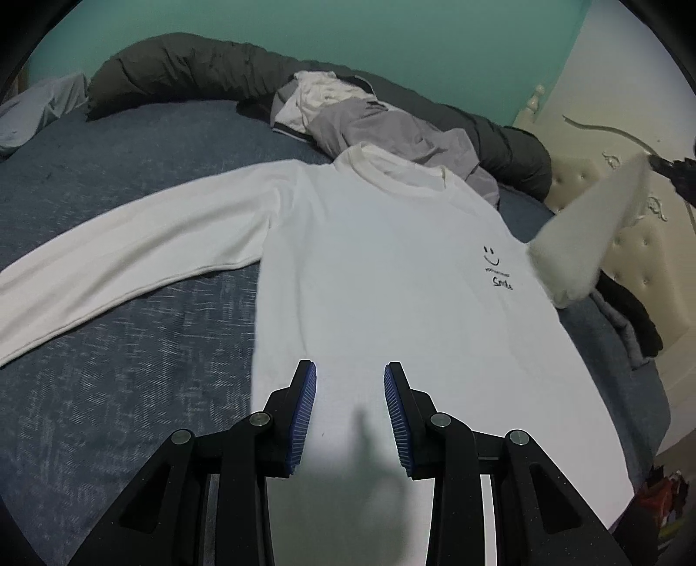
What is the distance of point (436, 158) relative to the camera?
1.588 ft

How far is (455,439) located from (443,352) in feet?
0.575

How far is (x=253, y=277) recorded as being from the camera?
0.217 m

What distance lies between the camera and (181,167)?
29.0cm

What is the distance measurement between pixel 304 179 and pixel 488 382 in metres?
0.322

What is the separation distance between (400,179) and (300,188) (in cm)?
17.2

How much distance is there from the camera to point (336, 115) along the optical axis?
43.7cm

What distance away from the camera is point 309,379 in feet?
0.332

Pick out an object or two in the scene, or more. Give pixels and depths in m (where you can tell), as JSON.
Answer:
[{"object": "white long-sleeved shirt", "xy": [392, 270], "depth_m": 0.278}, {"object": "cream tufted headboard", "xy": [631, 244]}, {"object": "dark rolled quilt", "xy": [183, 70]}, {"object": "blue bed", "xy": [131, 348], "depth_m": 0.137}, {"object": "crumpled grey garment", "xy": [383, 126], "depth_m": 0.476}]

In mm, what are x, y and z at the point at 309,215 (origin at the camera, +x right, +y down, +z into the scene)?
(-43, -88, 286)

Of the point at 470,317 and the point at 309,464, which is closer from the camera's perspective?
the point at 309,464

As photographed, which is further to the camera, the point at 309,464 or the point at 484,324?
the point at 484,324

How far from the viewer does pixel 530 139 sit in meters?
0.778

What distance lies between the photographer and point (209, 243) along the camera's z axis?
0.210 meters

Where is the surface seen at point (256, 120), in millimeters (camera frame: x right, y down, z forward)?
(-206, -391, 484)

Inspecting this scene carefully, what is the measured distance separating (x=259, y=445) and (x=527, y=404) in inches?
11.08

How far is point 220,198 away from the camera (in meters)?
0.250
